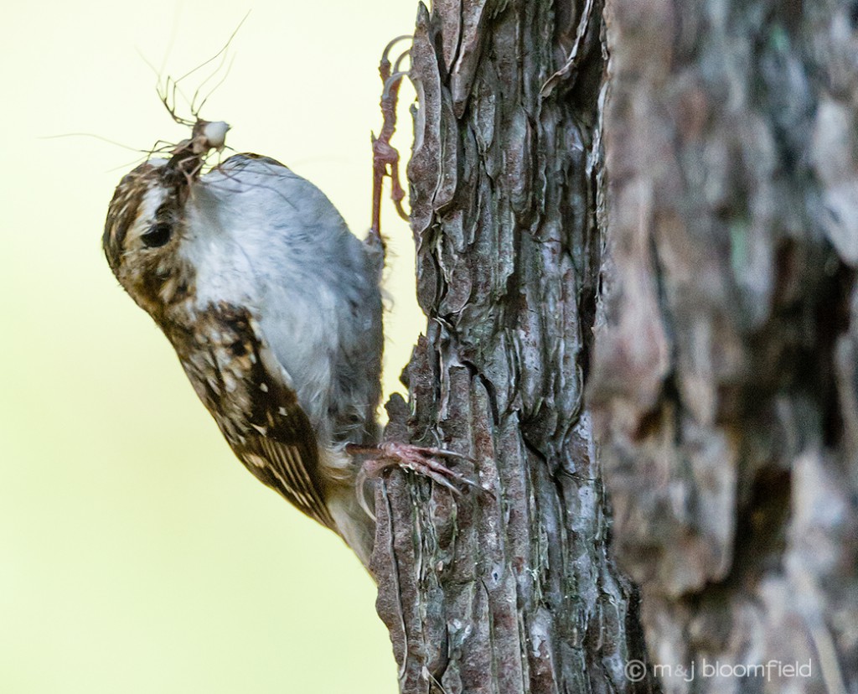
What's the minimum gripper opening that fits around the treecreeper bird at pixel <266, 319>? In cm, please. Return JSON.
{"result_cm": 4.4}
In this picture, how far from the camera is the treecreeper bird at pixel <266, 319>? In cm, please. Return JSON.
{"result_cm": 27.3}
